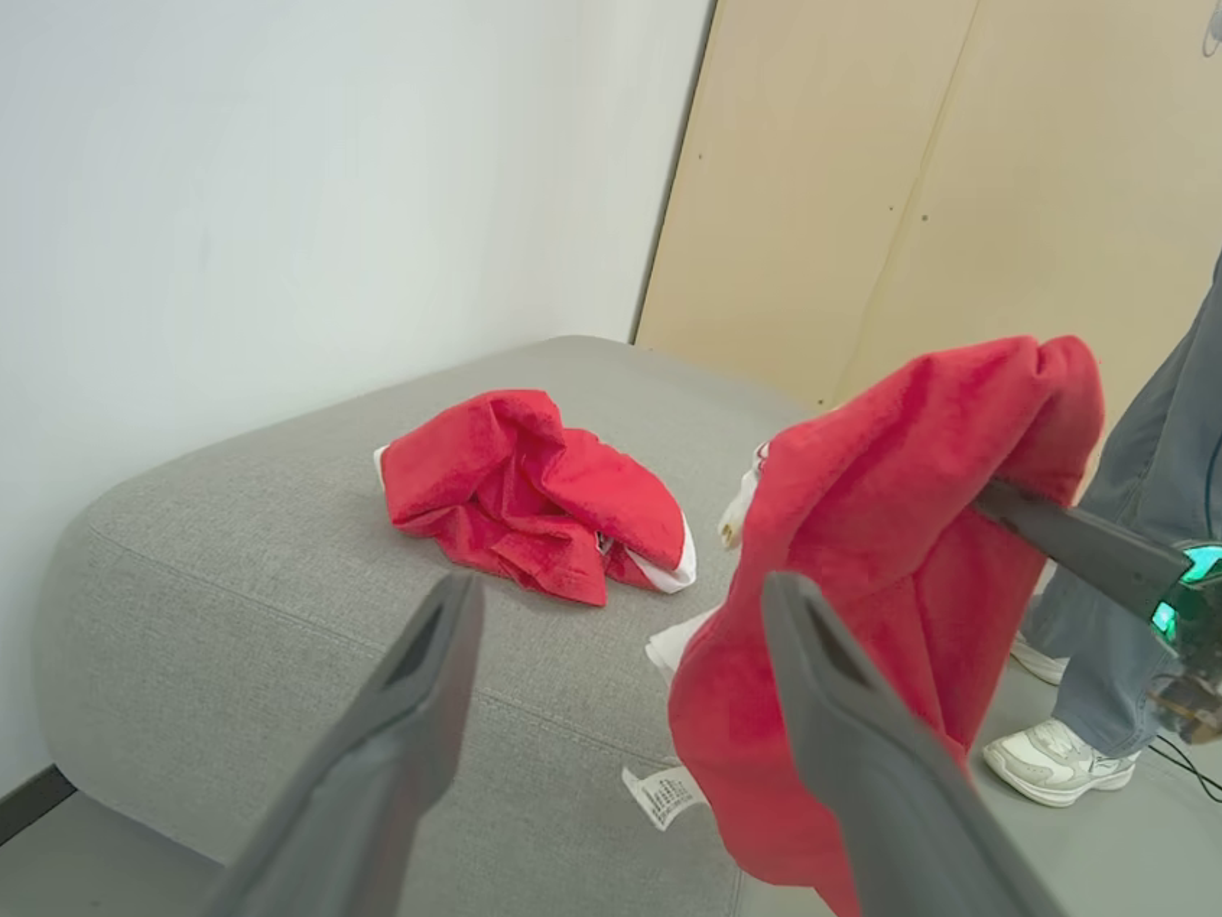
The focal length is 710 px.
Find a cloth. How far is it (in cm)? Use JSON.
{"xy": [538, 504], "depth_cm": 47.3}
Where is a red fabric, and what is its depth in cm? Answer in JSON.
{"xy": [987, 410], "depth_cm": 19.4}
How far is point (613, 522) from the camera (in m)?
0.468
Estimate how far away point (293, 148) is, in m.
0.605
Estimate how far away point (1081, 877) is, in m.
0.840
